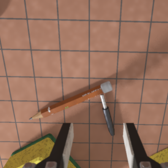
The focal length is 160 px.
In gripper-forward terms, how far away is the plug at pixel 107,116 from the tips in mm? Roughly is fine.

21 millimeters

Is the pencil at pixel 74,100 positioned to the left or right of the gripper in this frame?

Left

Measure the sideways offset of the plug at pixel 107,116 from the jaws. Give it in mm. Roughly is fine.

10 millimeters right

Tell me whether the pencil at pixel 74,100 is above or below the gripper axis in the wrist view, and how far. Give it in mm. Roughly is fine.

22 millimeters up

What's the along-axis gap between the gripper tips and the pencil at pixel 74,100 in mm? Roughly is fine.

19 millimeters

